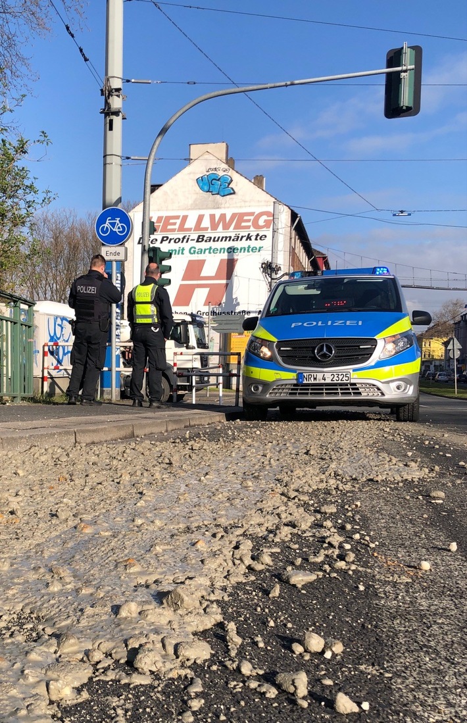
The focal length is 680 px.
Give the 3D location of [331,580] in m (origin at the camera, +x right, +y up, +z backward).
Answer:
(0.37, -0.82, -2.54)

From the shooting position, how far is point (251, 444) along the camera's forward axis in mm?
6273

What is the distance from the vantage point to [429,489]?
4.32 m

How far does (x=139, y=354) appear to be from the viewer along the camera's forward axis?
10047 millimetres

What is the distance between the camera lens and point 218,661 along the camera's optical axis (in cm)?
184

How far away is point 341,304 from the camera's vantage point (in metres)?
9.22

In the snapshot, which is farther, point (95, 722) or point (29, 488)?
point (29, 488)

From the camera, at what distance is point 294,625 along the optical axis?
210 cm

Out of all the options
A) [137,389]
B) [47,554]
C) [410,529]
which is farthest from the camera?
[137,389]

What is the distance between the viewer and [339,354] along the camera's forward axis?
8.16 metres

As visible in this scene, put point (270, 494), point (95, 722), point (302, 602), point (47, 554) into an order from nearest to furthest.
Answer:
point (95, 722) → point (302, 602) → point (47, 554) → point (270, 494)

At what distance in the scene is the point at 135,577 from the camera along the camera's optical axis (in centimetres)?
248

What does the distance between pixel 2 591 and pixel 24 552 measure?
45 centimetres

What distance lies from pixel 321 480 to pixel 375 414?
20.6ft

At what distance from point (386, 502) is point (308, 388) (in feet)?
14.3

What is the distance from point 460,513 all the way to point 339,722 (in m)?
2.34

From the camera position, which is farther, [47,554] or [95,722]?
[47,554]

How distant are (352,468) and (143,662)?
131 inches

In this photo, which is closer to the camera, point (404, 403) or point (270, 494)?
point (270, 494)

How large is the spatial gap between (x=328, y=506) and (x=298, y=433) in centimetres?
350

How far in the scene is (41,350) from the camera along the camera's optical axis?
1633cm

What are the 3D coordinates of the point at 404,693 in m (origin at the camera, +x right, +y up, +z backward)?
(0.44, -0.84, -1.72)

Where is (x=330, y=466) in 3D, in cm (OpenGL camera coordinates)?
(72, -77, -500)
